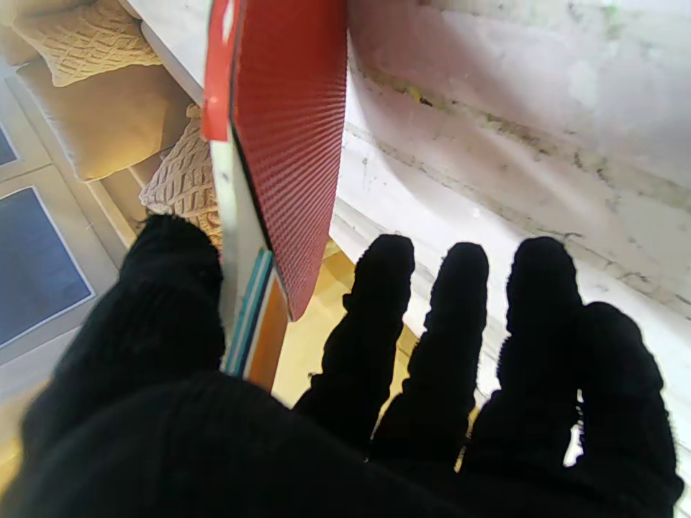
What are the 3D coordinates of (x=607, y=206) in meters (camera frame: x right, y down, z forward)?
(0.099, -0.020, 0.139)

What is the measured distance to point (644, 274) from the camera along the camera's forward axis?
0.14 metres

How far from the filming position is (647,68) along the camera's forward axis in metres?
0.10

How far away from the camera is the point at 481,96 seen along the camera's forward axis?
0.16m

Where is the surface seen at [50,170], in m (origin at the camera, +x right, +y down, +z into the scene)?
(-0.432, -0.130, 0.621)

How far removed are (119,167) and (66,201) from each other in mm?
85

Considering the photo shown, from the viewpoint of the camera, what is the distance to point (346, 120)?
0.893 ft

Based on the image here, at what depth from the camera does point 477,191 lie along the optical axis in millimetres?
198

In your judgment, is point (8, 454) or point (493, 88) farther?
point (8, 454)

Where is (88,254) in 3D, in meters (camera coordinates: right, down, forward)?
(-0.335, -0.006, 0.548)

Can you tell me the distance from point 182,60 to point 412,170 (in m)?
0.46

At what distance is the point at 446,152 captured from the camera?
0.20 m

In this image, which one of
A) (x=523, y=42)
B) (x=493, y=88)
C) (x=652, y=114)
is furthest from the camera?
(x=493, y=88)

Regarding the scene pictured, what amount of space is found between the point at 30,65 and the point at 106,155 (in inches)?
11.43

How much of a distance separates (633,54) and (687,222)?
5.7 centimetres

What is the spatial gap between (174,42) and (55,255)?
1.041ft

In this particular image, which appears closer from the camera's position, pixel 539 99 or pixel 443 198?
pixel 539 99

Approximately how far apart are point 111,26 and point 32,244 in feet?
1.62

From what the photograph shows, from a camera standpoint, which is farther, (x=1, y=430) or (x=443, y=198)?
(x=1, y=430)

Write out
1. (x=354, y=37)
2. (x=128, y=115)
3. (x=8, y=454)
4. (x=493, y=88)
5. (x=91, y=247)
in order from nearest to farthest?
1. (x=493, y=88)
2. (x=354, y=37)
3. (x=8, y=454)
4. (x=91, y=247)
5. (x=128, y=115)

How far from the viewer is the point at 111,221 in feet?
1.88

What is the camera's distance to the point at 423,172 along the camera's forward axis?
0.755 ft

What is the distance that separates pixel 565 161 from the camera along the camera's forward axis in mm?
144
